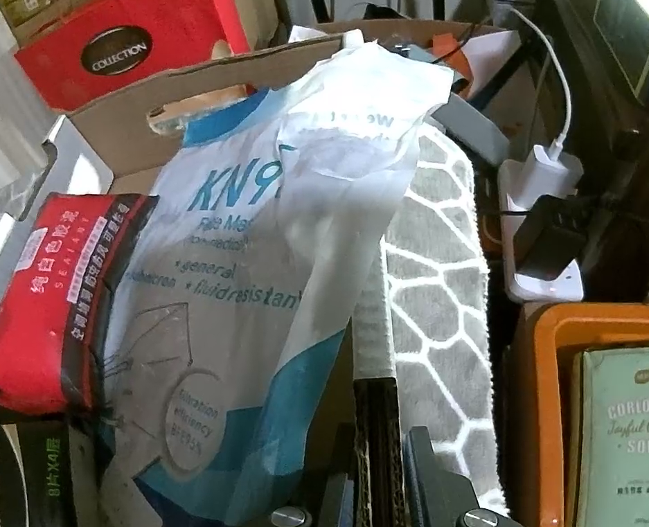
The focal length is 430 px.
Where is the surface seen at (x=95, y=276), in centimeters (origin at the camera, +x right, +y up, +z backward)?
(-9.2, -0.2, -15.3)

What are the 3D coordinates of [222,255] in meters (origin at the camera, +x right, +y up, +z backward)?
(-0.032, 0.003, -0.133)

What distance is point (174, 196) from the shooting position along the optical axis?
0.179 meters

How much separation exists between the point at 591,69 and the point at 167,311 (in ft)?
1.304

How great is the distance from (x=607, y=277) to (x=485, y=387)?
263 mm

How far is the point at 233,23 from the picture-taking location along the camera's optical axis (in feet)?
1.725

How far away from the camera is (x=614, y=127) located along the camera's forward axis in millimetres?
263

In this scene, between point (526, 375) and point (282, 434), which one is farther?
point (526, 375)

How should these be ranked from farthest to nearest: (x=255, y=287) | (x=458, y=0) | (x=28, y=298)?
(x=458, y=0)
(x=28, y=298)
(x=255, y=287)

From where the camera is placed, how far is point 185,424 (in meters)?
0.108

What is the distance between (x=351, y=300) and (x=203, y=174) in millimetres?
106

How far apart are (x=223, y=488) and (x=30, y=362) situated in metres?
0.095

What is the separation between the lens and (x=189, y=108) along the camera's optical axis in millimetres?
220

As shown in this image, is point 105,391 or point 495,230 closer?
point 105,391

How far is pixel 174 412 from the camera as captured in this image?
11.2cm

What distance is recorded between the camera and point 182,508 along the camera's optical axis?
96 millimetres

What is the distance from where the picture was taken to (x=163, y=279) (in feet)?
0.479

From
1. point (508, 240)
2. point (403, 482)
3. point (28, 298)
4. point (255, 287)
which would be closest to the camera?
point (403, 482)

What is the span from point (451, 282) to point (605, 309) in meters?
0.118

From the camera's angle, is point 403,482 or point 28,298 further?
point 28,298

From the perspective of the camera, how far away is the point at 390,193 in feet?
0.367

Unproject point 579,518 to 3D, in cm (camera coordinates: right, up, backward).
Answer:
(12.8, -12.7, -16.0)

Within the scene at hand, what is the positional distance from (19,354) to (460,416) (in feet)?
0.558
